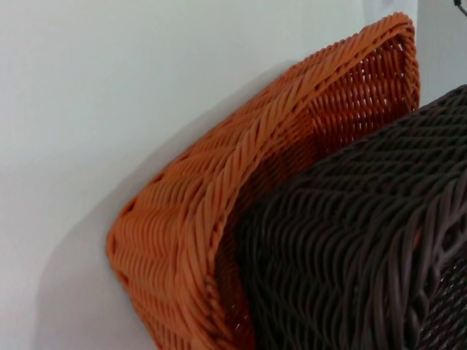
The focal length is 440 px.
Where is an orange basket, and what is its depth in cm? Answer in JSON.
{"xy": [172, 249], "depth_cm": 17.5}
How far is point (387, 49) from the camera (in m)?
0.35
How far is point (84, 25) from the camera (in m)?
0.22
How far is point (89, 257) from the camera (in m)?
0.23
